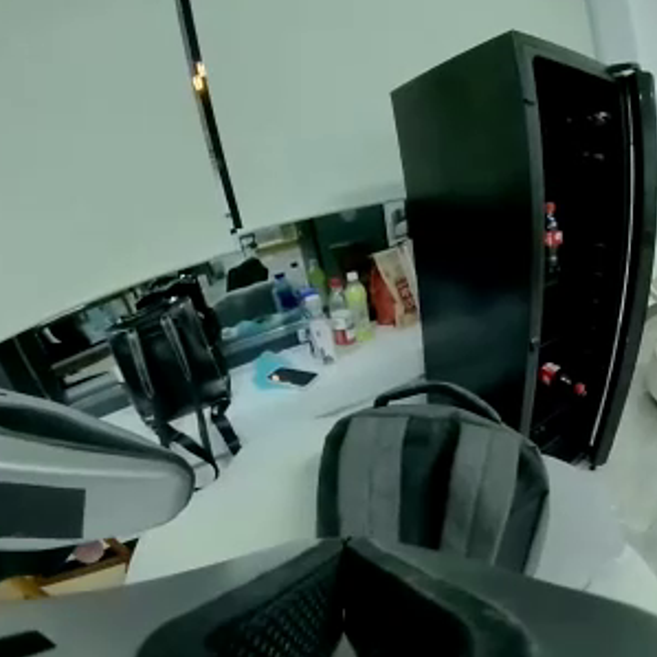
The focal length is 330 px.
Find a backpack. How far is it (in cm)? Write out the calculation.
Pixel: (429, 482)
Opposite edges: (320, 453), (548, 492)
Size in pixels = √((548 − 320)² + (492 − 453)²) = 231 px
True size ≈ 26.6 cm
Distance from the camera = focal length × true size / size in pixels = 330 × 26.6 / 231 = 38.0 cm
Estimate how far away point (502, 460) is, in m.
0.31
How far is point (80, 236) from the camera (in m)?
0.66
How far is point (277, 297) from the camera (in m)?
1.30
